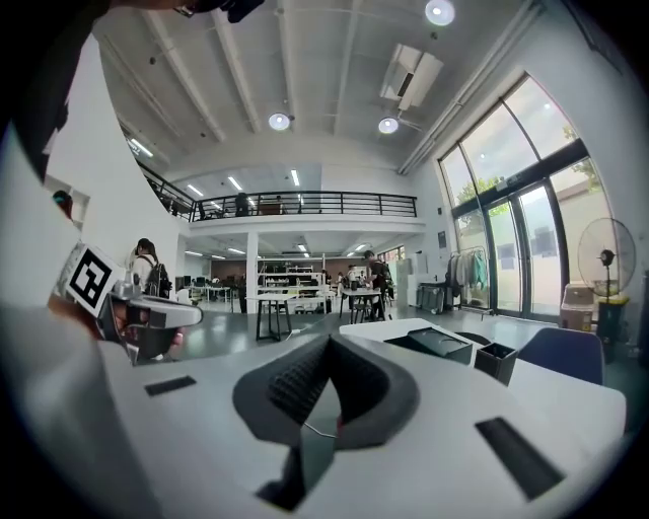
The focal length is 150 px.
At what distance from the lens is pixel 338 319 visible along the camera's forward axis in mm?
3561

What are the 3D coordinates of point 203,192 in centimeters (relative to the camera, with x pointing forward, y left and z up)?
(675.8, 717.3, 359.6)

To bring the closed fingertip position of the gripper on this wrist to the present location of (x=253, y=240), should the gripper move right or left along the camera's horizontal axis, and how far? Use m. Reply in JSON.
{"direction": "left", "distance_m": 2.226}

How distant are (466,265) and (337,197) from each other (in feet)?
13.454

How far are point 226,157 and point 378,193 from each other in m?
5.750

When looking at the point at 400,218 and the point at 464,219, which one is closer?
the point at 464,219

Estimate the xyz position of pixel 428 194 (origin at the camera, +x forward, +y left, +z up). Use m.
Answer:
(4.208, -3.119, 1.977)

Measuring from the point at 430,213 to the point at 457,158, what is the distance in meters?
1.835

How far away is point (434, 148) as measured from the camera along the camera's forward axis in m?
3.591

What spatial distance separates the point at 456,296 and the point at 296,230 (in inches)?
182.39

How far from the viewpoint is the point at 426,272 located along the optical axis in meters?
4.450

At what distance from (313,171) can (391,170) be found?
3.221 m

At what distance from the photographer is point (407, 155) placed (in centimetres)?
482.7

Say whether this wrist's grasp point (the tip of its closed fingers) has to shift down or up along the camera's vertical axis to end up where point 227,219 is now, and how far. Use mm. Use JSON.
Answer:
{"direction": "up", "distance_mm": 1159}

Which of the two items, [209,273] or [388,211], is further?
[209,273]

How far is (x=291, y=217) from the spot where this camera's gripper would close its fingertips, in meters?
4.325

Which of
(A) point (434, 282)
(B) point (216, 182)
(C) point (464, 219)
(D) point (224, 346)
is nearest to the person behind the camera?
(D) point (224, 346)

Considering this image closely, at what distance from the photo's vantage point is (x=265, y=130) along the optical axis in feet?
14.805

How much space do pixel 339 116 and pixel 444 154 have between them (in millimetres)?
3563

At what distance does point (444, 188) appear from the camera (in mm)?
3683

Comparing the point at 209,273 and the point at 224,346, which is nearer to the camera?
the point at 224,346

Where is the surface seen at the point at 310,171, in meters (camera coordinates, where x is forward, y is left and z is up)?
(6.114, 0.867, 3.654)

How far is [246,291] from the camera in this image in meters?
3.955

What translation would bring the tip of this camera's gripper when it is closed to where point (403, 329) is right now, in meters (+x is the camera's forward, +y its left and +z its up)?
(0.728, -0.451, -0.403)

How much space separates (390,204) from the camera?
4.883 meters

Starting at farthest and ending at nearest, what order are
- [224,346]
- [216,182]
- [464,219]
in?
[216,182]
[464,219]
[224,346]

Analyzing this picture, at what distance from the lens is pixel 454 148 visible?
310.3cm
